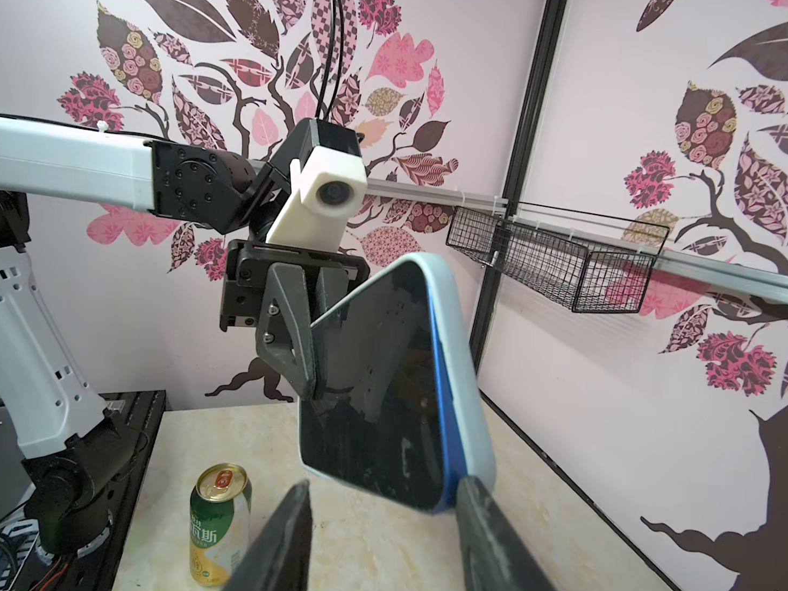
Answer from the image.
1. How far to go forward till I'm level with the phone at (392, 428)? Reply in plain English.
24 mm forward.
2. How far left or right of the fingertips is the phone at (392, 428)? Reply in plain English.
Close to 4 mm to the right.
